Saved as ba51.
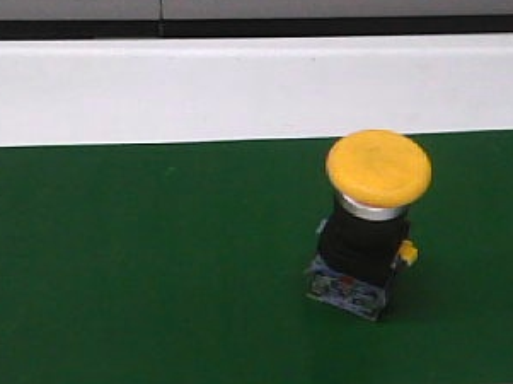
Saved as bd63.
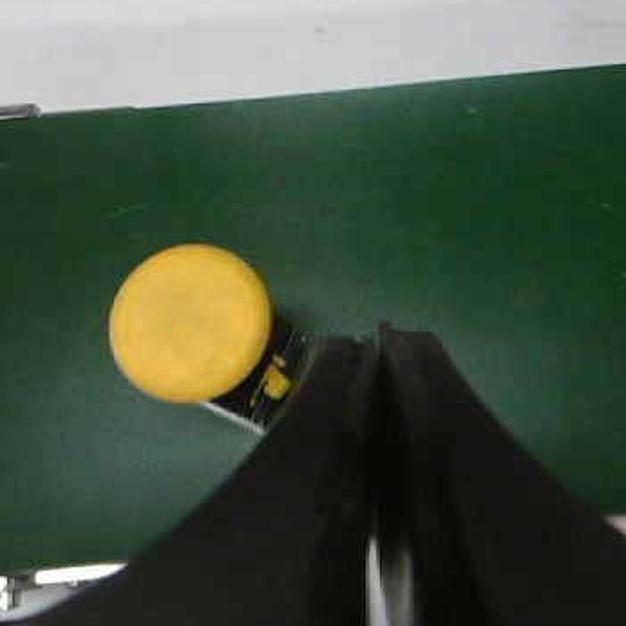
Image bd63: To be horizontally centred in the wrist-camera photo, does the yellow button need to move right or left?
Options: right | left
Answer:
right
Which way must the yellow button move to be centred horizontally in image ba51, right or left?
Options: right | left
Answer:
left
